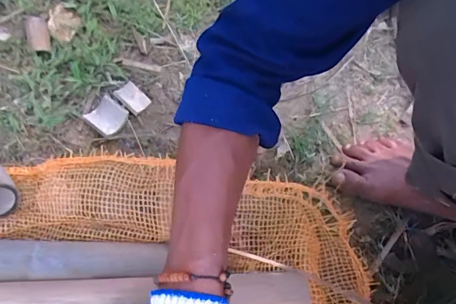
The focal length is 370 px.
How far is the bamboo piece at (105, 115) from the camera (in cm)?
55.4
